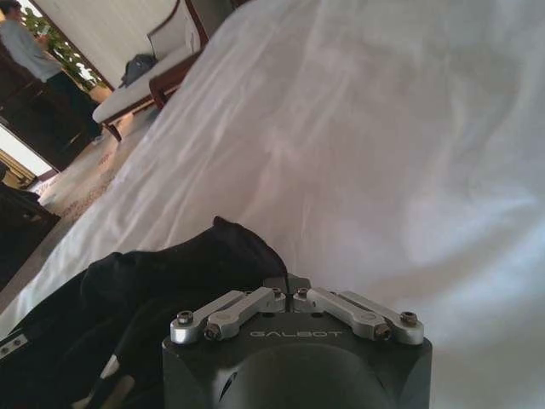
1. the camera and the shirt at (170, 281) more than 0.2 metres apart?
Yes.
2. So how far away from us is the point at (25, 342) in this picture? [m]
0.303
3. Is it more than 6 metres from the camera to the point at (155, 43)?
No.
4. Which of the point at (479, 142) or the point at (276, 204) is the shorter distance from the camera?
point at (479, 142)
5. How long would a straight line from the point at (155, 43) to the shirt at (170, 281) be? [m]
3.633
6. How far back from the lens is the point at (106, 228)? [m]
0.523
